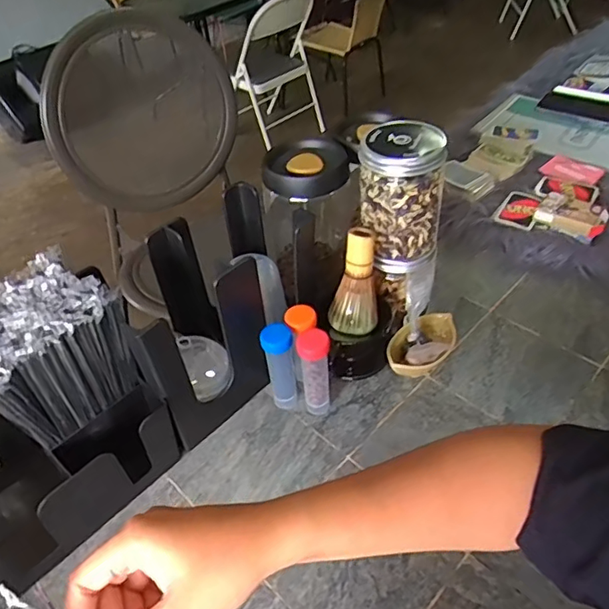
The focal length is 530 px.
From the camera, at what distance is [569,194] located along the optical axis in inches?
33.04

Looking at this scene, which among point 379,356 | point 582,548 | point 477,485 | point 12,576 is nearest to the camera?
point 582,548

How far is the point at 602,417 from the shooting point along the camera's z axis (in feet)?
1.958

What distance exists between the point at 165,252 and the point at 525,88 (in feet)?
3.164

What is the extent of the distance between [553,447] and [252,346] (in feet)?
1.040

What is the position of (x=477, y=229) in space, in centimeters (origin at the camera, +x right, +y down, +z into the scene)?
(27.0, -11.8, 82.7)

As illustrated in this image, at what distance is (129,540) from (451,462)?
7.86 inches

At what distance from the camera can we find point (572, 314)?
72.4 cm

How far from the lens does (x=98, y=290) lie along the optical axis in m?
0.482

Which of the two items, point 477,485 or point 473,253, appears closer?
point 477,485

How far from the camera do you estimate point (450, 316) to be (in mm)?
661

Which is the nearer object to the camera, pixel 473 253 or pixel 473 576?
pixel 473 576

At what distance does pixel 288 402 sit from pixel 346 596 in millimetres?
220

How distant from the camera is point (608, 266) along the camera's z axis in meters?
0.739

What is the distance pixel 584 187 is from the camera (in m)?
0.881

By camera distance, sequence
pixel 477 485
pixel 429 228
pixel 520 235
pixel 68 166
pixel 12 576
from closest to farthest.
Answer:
pixel 477 485
pixel 12 576
pixel 429 228
pixel 520 235
pixel 68 166

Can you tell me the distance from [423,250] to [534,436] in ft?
0.963

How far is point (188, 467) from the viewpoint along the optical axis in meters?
0.584

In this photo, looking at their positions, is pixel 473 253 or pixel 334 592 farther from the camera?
pixel 473 253

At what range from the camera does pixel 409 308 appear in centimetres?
63.3

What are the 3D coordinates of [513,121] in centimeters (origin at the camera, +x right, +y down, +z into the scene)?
(42.0, -36.8, 106.1)

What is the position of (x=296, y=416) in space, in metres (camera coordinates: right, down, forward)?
(-0.009, 0.132, 0.623)
